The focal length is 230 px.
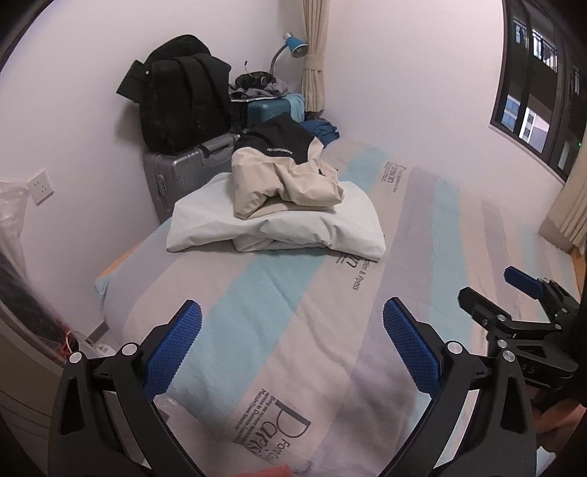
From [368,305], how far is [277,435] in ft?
1.021

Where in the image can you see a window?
(543, 81)

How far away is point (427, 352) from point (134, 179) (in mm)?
969

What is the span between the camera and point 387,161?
98.9 centimetres

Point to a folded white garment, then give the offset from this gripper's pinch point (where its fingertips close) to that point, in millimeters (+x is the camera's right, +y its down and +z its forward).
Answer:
[279, 224], offset (-23, -67, 327)

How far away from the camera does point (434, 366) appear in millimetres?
64

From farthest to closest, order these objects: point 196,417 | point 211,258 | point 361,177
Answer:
point 361,177 → point 211,258 → point 196,417

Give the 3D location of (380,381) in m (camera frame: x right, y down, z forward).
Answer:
(0.156, 0.247, 0.319)

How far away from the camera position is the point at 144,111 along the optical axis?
544mm

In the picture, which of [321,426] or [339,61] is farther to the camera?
[339,61]

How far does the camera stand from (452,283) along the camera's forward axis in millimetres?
505

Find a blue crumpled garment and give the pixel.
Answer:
(323,130)

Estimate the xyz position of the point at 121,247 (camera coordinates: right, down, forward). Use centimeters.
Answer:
(-71.8, 2.9, 77.1)

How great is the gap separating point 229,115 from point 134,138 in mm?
379

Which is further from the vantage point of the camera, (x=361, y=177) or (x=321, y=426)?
(x=361, y=177)

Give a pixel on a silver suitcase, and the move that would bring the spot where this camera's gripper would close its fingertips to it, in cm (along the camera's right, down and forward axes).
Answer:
(183, 169), offset (-34.6, -26.4, 52.3)

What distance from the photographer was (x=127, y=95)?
17.63 inches

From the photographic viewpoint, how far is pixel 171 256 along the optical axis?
0.472 meters

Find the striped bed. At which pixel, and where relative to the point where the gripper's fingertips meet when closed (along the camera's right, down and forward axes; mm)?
(294, 330), offset (6, 129, 259)

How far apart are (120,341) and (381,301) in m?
0.587

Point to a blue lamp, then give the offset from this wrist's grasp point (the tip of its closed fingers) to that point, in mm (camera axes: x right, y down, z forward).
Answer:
(294, 46), offset (16, -1012, 706)

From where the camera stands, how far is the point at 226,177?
648 millimetres

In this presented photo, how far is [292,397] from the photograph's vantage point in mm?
295
